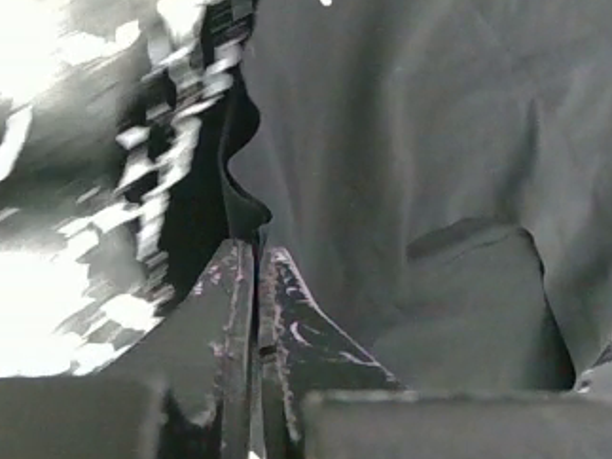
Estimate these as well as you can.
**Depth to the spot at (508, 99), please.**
Approximately 256mm.

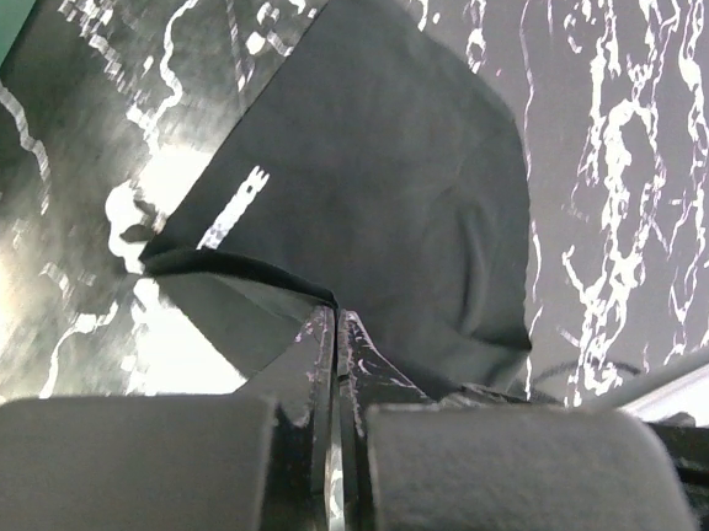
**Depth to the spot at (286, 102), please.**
Approximately 219mm.

